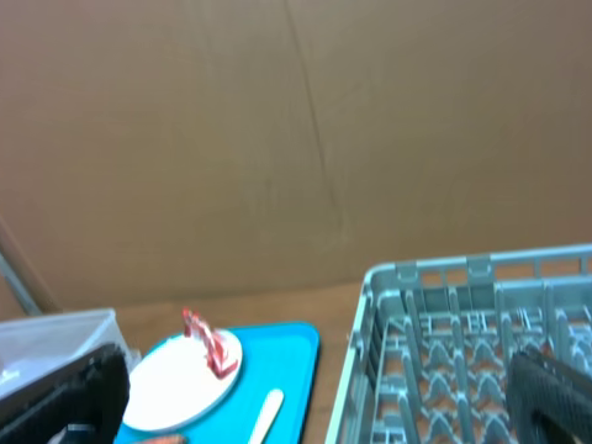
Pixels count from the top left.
point <548, 63> camera depth - 0.50 m
closest to lens, point <379, 47> or point <48, 342> - point <379, 47>
larger camera distance point <116, 211> or point <469, 305> - point <116, 211>
depth at point <336, 130> - 0.61 m
Euclidean distance point <469, 305> to point <336, 130> - 0.32 m
point <391, 275> distance from lens - 0.55 m
estimated 3D distance, point <379, 47> to point <548, 63> - 0.22 m
true distance point <48, 342> to point <391, 275> - 0.62 m
